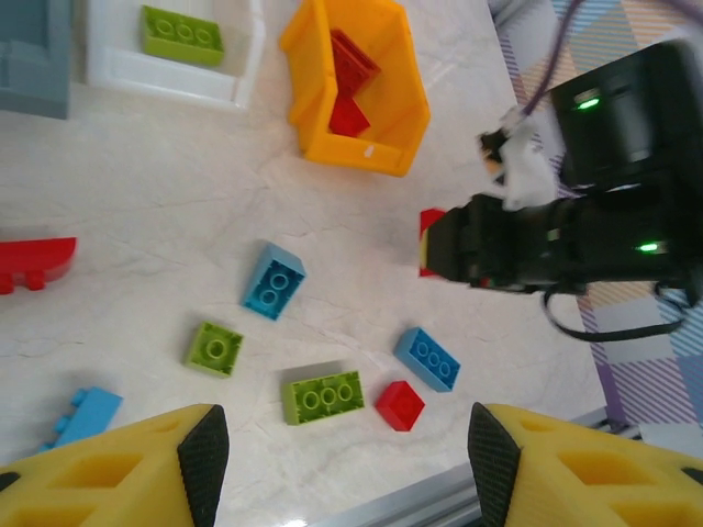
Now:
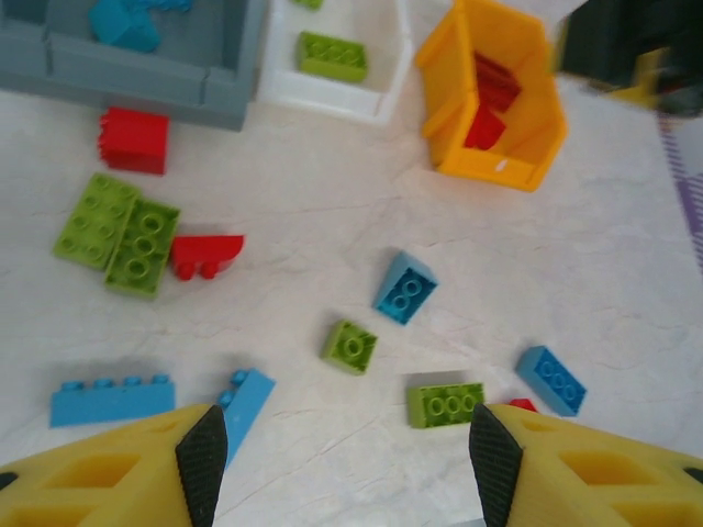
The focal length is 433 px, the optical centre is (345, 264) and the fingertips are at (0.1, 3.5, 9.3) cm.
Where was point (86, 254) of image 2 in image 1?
out of view
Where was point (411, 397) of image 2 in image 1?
[286, 394]
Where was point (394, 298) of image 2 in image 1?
[262, 293]
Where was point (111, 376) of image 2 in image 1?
out of view
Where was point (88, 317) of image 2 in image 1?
out of view
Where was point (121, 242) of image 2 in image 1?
out of view
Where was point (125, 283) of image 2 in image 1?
out of view
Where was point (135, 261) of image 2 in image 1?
out of view
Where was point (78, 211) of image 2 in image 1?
out of view
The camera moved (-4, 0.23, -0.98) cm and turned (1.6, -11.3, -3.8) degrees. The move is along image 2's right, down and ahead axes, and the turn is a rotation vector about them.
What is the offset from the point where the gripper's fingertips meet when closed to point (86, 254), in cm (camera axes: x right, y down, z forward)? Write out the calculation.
Match in image 1: out of view, so can't triangulate
Estimated depth ≈ 27.5 cm
Right of the camera ≈ -16.6 cm
Down from the camera ≈ -0.7 cm
From the fingertips = (right, down, depth) - fingertips = (-16.6, -0.7, 27.5) - (0.1, 3.5, 9.3) = (-16.7, -4.2, 18.2) cm
Would closing now pinch that exact spot? no
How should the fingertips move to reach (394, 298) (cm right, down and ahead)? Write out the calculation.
Match in image 1: (262, 293)
Lens distortion: small
Corrected for the turn = (262, 293) rotated by (-1.6, 11.3, 3.8) degrees = (346, 302)
Parallax in x = 346 - 394 = -48 px
Pixels from centre = 346 - 345 = 1 px
Depth = (focal length × move right - pixels from centre × move ahead) / parallax = (433 × (-4) - 1 × (-0.98)) / (-48) = (-1732 - (-0.98)) / (-48) = -1731.02 / (-48) = 36.1 cm
Right of the camera = (x - centre x) × depth / focal length = (394 - 345) × 36.1 / 433 = 4.1 cm
Down from the camera = (y - centre y) × depth / focal length = (298 - 264) × 36.1 / 433 = 2.8 cm
From the fingertips = (right, down, depth) - fingertips = (4.1, 2.8, 36.1) - (0.1, 3.5, 9.3) = (4.0, -0.7, 26.8) cm
Would closing now pinch that exact spot? no
